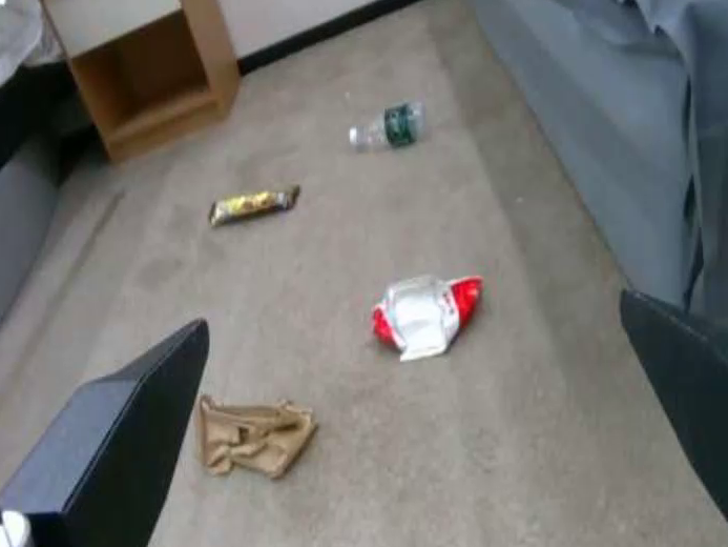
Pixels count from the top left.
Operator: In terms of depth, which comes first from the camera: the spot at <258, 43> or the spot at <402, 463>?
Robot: the spot at <402, 463>
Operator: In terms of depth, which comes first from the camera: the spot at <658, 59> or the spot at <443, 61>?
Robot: the spot at <658, 59>
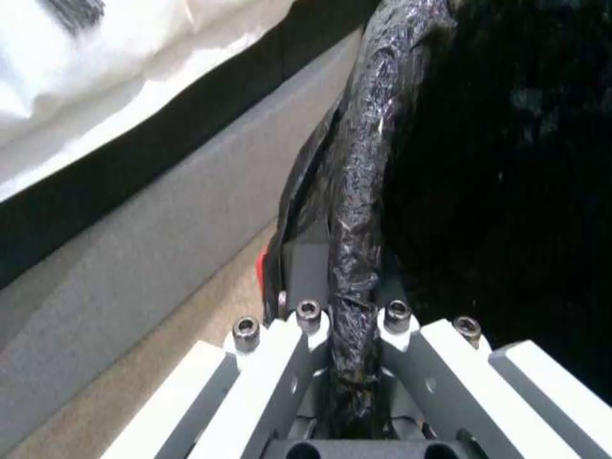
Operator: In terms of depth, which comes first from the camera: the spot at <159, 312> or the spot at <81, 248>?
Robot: the spot at <81, 248>
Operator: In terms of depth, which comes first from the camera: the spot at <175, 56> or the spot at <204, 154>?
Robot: the spot at <175, 56>
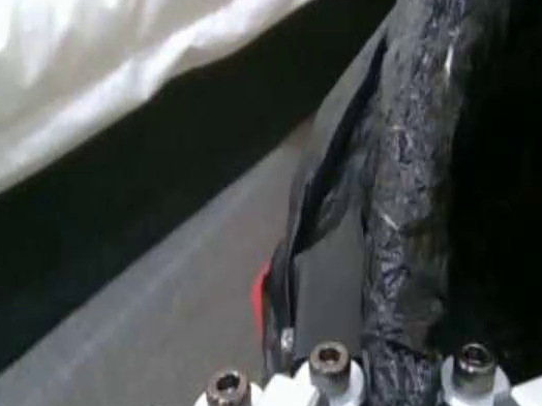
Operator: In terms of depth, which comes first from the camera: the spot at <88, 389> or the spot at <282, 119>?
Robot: the spot at <88, 389>
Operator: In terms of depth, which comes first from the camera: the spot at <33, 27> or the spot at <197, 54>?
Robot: the spot at <33, 27>
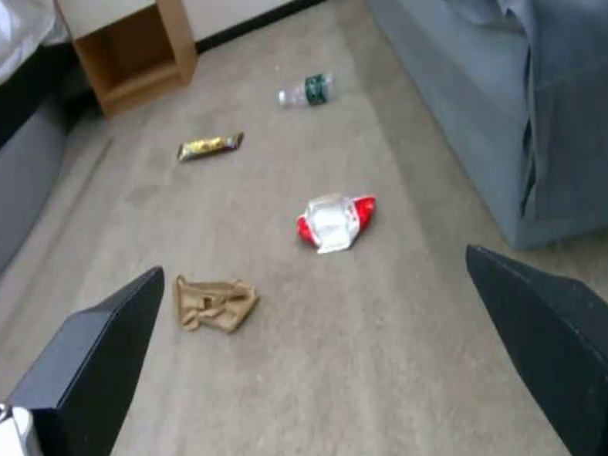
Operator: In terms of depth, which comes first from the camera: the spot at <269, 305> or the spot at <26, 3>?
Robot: the spot at <269, 305>
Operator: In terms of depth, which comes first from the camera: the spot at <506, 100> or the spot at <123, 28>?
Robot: the spot at <506, 100>
